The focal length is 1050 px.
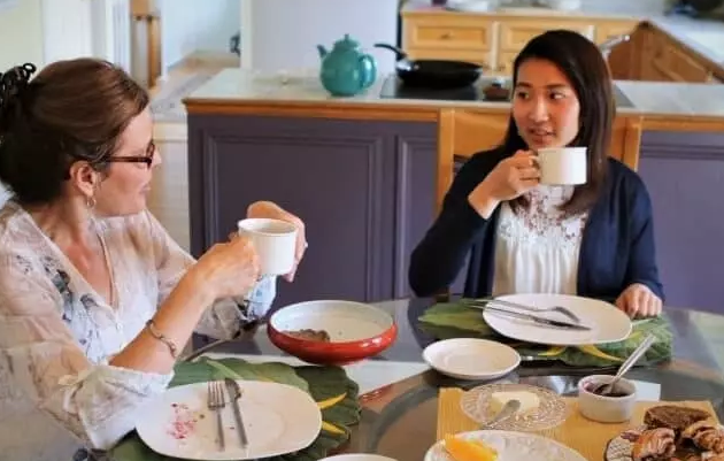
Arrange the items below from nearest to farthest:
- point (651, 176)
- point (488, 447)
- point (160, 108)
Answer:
point (488, 447) → point (651, 176) → point (160, 108)

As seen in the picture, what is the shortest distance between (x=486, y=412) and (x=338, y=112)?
183cm

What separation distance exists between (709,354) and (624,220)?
0.47 meters

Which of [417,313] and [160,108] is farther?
[160,108]

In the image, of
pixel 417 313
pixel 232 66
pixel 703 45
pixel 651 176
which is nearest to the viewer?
pixel 417 313

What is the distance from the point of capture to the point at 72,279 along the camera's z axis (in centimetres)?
149

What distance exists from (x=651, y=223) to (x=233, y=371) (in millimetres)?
985

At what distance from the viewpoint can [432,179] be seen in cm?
319

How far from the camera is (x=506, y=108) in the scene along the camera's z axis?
3.04m

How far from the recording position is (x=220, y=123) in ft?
10.4

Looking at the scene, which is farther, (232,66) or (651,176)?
(232,66)

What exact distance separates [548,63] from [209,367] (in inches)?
35.7

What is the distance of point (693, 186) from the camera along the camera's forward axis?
10.1 feet

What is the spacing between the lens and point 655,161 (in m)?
3.07

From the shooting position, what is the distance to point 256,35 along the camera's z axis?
18.0 ft

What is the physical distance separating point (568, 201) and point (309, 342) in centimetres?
73

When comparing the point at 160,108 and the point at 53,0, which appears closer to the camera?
the point at 53,0

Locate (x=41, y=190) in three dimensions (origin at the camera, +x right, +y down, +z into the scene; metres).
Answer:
(-0.45, -0.06, 1.49)

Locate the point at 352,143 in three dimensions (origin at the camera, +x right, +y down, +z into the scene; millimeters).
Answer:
(-29, -262, 3162)

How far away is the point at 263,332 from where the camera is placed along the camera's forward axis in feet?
5.64

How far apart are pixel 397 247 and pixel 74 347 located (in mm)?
1948

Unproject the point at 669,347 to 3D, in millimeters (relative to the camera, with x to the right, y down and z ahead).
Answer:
(487, 186, 1670)

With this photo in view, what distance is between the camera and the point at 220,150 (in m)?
3.19
